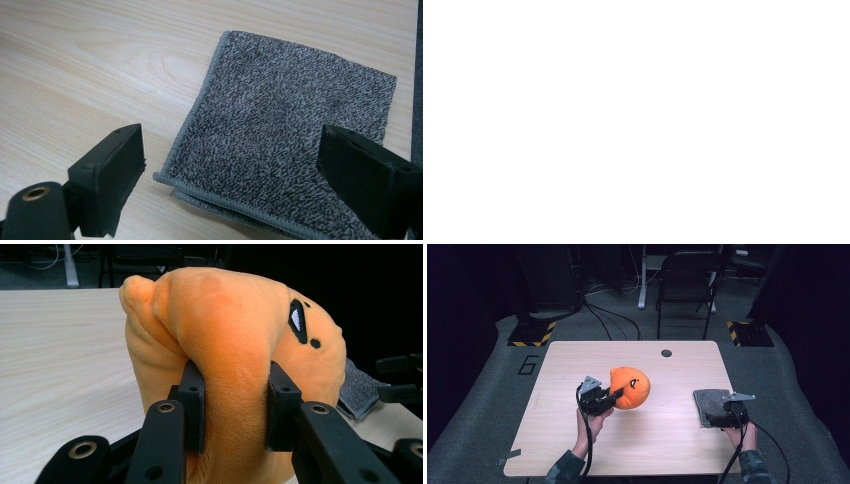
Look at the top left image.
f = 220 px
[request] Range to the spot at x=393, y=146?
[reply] 16.2 centimetres, roughly.
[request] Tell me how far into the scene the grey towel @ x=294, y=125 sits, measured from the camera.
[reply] Approximately 14.8 centimetres.
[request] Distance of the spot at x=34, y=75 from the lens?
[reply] The depth is 19.9 centimetres.
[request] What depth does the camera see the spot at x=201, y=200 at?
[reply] Approximately 13.9 centimetres.
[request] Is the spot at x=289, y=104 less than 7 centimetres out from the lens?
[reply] no
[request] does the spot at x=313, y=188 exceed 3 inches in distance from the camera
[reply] yes
